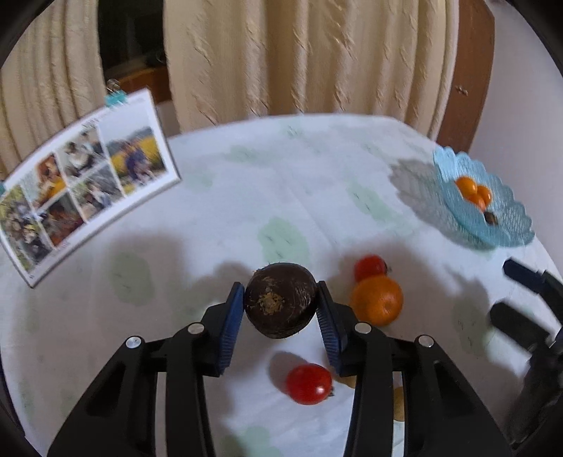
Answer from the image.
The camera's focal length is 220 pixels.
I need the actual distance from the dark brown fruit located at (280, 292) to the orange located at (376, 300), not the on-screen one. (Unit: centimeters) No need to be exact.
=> I'd say 7 cm.
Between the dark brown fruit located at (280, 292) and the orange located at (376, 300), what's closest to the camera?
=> The dark brown fruit is closer to the camera.
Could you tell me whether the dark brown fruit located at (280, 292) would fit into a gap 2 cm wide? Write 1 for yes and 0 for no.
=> 0
